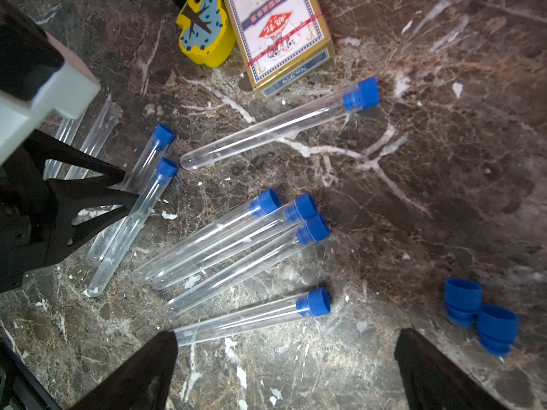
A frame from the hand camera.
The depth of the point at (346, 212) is 15.3 cm.
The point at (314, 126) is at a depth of 16.2 cm.
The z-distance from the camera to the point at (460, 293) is 11.6 cm.
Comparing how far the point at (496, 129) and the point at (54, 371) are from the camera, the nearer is the point at (496, 129).
